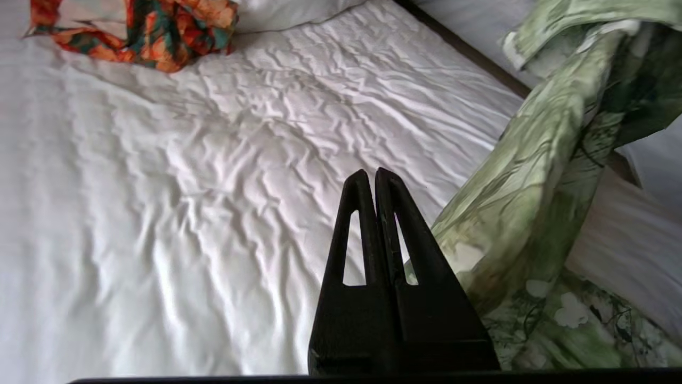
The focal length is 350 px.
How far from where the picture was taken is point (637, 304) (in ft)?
1.63

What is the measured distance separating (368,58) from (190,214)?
60.0cm

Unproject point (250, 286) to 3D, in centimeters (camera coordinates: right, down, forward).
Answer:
(-12.0, 11.8, 45.6)

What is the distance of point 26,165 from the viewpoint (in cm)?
53.7

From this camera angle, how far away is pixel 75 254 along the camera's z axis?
453 mm

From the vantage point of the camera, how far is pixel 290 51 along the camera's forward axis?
864 millimetres

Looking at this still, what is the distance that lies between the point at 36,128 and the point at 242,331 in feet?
1.73

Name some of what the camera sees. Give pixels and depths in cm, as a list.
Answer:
- white bed (187,187): 55.2 cm

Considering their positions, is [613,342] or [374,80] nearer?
[613,342]

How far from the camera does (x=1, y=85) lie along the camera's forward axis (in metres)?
0.65

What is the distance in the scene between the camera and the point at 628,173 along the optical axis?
114.7 cm

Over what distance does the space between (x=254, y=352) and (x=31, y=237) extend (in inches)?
13.73

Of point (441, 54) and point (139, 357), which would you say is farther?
point (441, 54)

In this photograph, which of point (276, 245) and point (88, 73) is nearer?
point (276, 245)

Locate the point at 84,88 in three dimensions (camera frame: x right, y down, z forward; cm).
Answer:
(-50.9, -21.9, 67.5)

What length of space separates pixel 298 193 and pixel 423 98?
15.60 inches

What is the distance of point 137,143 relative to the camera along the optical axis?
59.9cm

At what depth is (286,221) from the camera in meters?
0.54
